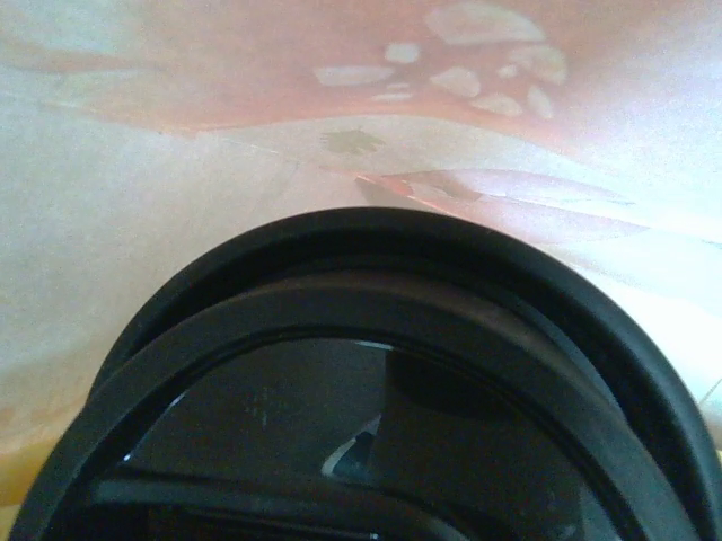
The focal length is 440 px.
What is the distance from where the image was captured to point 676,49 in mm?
246

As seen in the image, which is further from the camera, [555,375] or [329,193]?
[329,193]

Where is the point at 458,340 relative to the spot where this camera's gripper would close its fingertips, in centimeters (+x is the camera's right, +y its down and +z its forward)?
(1.3, -2.5, -3.1)

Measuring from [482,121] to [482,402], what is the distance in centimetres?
19.3

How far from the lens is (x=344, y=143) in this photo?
21.8 cm

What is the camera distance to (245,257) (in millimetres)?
90

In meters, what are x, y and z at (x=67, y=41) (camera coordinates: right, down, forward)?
(-0.163, -0.123, 0.238)

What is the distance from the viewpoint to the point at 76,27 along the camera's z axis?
0.241 m

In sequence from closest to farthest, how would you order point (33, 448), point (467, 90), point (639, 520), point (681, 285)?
point (639, 520) → point (33, 448) → point (681, 285) → point (467, 90)

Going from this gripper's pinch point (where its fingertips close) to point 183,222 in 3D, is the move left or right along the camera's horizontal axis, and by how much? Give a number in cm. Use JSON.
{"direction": "left", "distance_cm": 8.4}

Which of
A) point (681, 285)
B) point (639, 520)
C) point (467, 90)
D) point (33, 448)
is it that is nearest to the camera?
point (639, 520)

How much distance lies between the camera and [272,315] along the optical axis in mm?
68

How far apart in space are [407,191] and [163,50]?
15.6 centimetres

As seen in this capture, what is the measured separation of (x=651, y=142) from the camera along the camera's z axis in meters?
0.223

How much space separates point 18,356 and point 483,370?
19.8 centimetres

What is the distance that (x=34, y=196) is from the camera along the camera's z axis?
20.4 cm

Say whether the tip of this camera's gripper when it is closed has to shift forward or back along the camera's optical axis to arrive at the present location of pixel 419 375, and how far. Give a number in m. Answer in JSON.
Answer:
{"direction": "back", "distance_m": 0.029}

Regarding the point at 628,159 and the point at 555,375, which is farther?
the point at 628,159

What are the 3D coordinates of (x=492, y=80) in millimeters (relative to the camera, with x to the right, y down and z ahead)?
(68, -100, 235)

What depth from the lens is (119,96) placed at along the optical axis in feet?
0.740

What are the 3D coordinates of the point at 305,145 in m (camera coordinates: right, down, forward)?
(-0.030, -0.060, 0.217)

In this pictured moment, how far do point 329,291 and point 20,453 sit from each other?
6.82 inches

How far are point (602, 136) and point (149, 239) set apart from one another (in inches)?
8.93

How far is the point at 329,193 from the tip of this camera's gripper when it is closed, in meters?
0.136

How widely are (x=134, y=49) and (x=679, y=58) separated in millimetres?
300

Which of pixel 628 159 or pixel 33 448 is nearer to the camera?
pixel 33 448

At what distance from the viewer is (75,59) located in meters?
0.234
